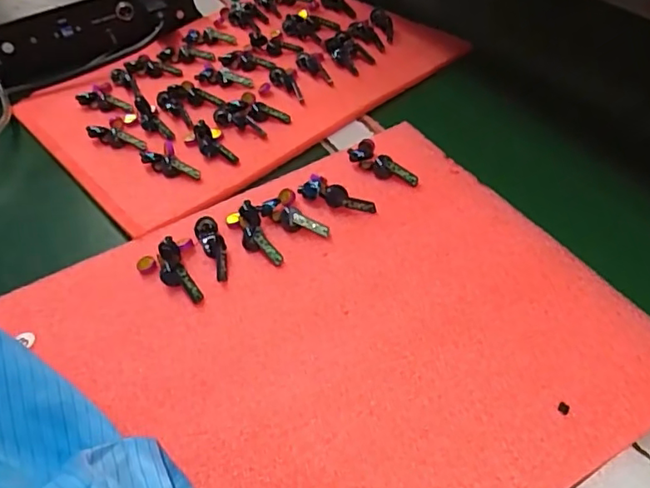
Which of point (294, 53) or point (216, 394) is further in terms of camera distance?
point (294, 53)

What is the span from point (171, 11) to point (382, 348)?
465 mm

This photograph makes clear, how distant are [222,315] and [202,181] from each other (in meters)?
0.128

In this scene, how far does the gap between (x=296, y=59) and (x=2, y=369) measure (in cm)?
36.5

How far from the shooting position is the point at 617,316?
30.3 cm

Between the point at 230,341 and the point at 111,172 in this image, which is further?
the point at 111,172

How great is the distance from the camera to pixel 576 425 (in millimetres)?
262

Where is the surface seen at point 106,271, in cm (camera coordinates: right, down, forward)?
(-14.1, 1.8, 36.5)

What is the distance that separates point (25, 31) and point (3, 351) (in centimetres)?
40.8

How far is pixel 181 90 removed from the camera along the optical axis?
0.490m

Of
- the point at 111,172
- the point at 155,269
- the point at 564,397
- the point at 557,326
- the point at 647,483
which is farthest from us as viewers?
the point at 111,172

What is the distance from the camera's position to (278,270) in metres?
0.350

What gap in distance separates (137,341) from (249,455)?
9.9 cm

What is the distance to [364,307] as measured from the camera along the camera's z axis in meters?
0.324

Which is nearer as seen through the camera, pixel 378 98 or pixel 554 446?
pixel 554 446

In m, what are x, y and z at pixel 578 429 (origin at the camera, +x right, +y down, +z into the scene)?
(0.117, 0.086, 0.261)

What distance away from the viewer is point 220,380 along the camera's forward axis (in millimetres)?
300

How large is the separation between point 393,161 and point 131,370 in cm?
22.1

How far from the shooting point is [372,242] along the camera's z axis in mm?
358

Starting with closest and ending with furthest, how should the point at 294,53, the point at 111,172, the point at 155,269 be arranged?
1. the point at 155,269
2. the point at 111,172
3. the point at 294,53

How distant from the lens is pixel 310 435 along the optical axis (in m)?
0.274

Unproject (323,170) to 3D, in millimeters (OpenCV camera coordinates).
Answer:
(-1, -54, 412)

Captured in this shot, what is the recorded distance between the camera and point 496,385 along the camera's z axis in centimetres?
28.1
